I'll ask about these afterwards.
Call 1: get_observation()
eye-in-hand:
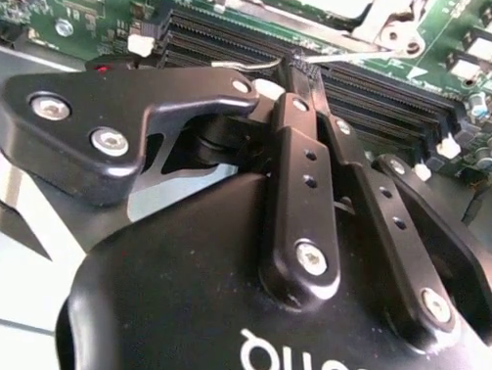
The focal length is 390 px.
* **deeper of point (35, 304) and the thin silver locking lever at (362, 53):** The thin silver locking lever at (362, 53)
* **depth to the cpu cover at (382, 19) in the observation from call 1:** 14.1 cm
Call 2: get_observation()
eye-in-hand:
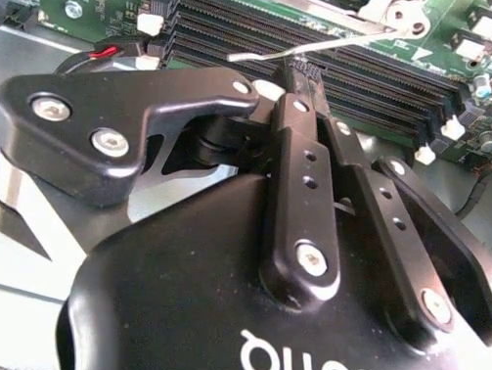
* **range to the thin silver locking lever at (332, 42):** 15.2 cm
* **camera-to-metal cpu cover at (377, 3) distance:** 13.6 cm
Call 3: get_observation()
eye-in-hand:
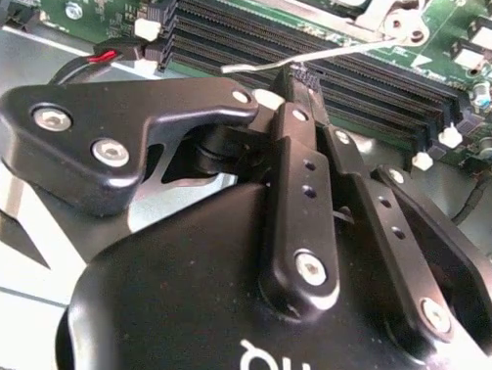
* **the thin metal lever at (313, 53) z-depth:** 16.0 cm
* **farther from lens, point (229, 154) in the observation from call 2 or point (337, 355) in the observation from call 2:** Point (229, 154) in the observation from call 2
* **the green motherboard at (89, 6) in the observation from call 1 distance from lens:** 15.3 cm
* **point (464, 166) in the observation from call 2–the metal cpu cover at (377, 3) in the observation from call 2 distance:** 10.3 cm
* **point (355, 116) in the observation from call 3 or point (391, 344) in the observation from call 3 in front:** Point (391, 344) in the observation from call 3
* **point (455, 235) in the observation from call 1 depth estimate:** 10.0 cm
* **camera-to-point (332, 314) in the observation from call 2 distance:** 7.2 cm
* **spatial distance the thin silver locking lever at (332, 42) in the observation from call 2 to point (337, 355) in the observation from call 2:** 12.3 cm
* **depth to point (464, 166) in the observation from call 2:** 19.3 cm
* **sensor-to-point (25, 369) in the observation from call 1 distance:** 12.3 cm
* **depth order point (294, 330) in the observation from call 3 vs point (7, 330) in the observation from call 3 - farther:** Point (7, 330) in the observation from call 3
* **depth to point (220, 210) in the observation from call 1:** 7.9 cm
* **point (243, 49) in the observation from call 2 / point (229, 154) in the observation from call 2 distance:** 6.4 cm
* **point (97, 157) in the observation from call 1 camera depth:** 7.3 cm
